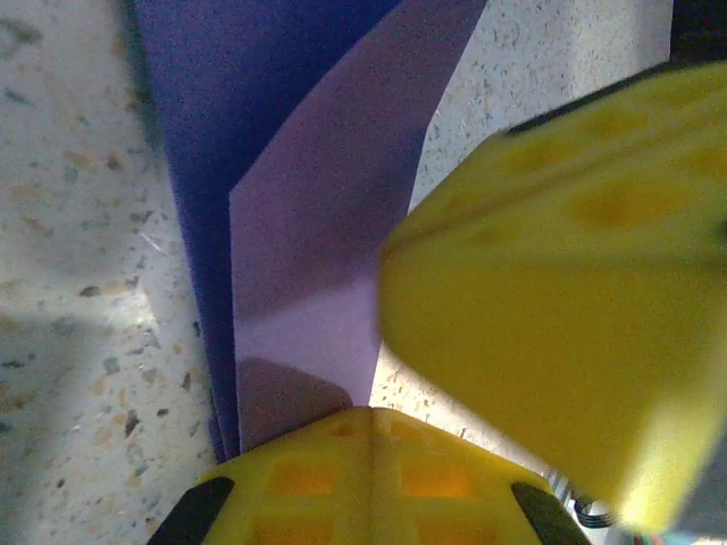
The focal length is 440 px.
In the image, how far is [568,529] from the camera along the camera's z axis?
5.3cm

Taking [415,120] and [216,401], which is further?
[415,120]

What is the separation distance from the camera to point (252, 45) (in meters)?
0.07

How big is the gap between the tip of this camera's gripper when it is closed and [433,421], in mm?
43

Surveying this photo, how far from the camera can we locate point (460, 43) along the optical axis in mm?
113

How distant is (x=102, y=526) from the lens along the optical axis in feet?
0.19

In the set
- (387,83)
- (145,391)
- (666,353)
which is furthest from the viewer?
(387,83)

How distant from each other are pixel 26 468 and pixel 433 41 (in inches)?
4.17

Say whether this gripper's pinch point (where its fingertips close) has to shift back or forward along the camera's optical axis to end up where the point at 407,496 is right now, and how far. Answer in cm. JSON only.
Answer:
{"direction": "back", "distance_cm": 3.3}

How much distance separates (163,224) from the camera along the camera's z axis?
61 millimetres

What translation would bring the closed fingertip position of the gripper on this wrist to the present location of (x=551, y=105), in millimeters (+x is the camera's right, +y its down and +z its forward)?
(76, -103, 88)

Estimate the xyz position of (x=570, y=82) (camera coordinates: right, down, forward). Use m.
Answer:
(0.094, -0.086, 0.198)

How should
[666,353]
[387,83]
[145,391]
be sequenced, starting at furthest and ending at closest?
[387,83] → [145,391] → [666,353]

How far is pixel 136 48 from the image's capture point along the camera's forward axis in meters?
0.06

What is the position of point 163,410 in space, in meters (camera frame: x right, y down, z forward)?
(-0.029, 0.020, 0.064)

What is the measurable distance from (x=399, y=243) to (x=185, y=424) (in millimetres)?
43

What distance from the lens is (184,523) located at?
54 mm

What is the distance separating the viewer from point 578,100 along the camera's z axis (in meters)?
0.07

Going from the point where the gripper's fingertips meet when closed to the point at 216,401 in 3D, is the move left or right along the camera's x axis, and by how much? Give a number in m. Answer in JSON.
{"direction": "left", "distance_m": 0.025}

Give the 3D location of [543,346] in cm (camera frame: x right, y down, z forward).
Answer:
(1.9, 0.8, 4.6)

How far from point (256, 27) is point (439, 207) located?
0.132 feet

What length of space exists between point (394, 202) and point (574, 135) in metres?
0.04

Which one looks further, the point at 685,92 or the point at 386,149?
the point at 386,149

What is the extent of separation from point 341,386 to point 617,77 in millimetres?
280

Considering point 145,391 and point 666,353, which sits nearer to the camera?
point 666,353

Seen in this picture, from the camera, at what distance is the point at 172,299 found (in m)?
0.06

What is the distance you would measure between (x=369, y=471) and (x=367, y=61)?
0.07 metres
